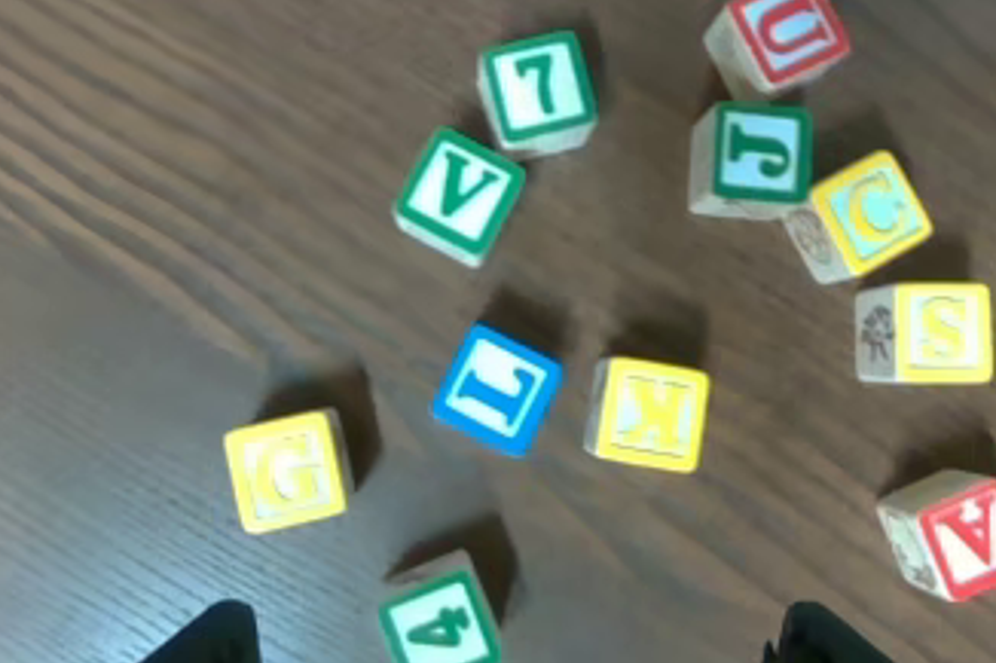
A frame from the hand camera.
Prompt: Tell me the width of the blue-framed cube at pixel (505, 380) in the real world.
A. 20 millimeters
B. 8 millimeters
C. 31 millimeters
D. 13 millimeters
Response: C.

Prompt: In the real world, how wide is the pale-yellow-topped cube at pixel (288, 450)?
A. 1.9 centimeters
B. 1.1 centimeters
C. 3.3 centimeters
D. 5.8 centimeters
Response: C.

